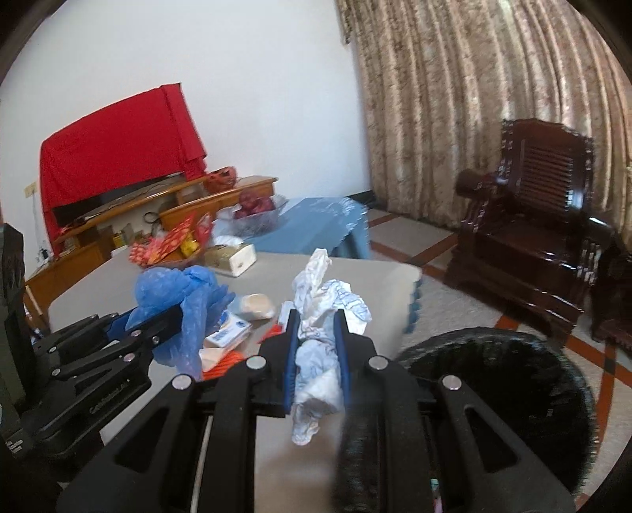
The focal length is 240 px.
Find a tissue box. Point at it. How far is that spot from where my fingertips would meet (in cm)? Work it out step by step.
Where the fingertips would meet: pixel (318, 325), depth ≈ 12.9 cm
Tissue box: pixel (229, 261), depth ≈ 55.4 cm
Ahead = object depth - fingertip depth = 55.4 - 12.9 = 42.5 cm
Right of the fingertips ≈ -21.0 cm
Down from the fingertips ≈ -3.1 cm
Distance = sqrt(ahead^2 + right^2 + down^2) = sqrt(42.5^2 + (-21.0)^2 + (-3.1)^2) = 47.5 cm
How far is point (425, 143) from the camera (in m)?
1.774
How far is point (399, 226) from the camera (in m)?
2.015
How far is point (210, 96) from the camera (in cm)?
142.6
